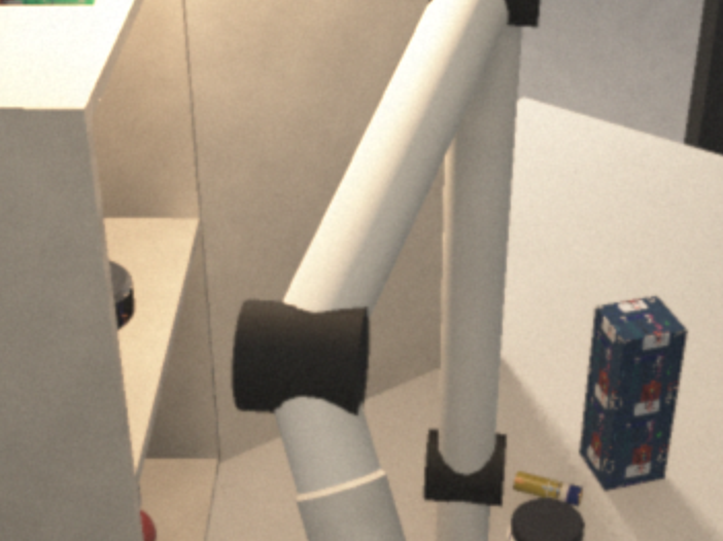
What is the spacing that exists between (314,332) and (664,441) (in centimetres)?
76.9

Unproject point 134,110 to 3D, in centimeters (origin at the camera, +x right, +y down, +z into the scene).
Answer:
(-20.3, -14.4, 121.5)

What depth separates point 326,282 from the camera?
731mm

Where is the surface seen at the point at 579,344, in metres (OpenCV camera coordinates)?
(0.266, 0.090, 1.631)

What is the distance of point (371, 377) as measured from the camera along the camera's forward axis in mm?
1523

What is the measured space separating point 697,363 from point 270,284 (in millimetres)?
552

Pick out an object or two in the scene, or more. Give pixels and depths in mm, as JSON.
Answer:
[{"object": "battery", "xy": [548, 488], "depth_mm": 1381}, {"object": "box", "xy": [631, 391], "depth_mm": 1338}]

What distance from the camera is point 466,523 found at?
115.0 centimetres

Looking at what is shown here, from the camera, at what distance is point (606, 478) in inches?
54.80

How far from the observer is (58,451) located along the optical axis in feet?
3.05

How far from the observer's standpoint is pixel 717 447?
4.800 feet

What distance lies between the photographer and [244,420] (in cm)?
143.4

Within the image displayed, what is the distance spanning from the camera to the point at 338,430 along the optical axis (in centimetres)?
71.5
